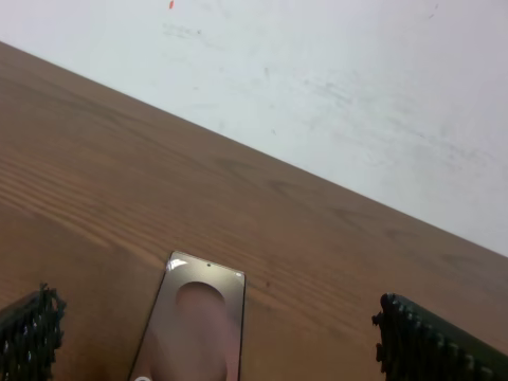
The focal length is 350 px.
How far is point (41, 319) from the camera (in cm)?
8.4
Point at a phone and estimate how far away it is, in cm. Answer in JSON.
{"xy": [191, 344], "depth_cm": 26.1}
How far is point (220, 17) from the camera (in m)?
0.514
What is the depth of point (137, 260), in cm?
31.1
